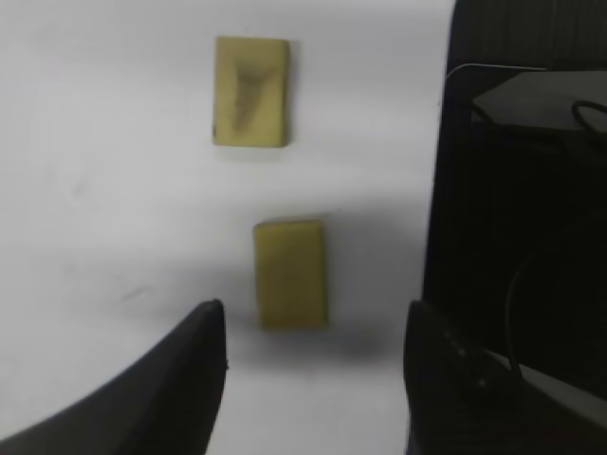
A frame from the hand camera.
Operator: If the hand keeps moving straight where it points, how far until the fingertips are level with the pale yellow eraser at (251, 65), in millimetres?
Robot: Roughly 47 millimetres ahead of the tips.
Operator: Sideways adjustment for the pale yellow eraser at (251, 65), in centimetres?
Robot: Maybe 1.8 centimetres left.
